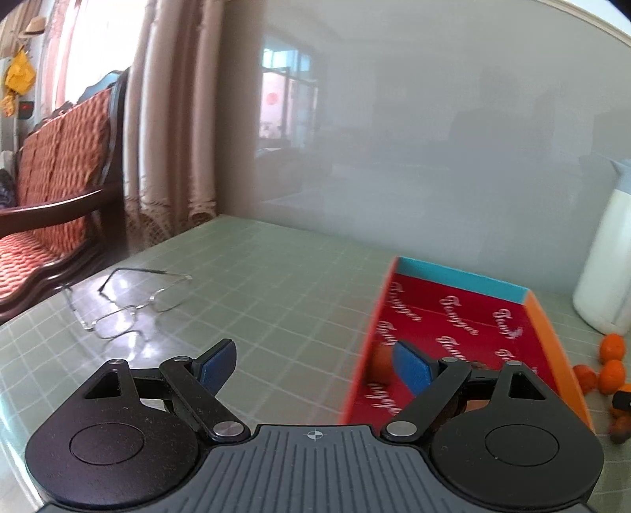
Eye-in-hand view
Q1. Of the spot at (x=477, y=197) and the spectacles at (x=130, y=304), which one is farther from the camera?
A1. spot at (x=477, y=197)

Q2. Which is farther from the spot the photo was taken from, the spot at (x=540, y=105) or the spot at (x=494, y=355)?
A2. spot at (x=540, y=105)

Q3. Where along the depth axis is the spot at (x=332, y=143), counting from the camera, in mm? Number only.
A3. 494

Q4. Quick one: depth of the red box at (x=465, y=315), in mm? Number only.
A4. 306

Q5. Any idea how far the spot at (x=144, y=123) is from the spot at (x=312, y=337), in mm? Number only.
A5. 519

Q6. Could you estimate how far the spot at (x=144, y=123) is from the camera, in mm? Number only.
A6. 454

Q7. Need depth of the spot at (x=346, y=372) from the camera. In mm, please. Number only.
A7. 233

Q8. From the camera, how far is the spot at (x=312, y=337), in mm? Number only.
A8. 269

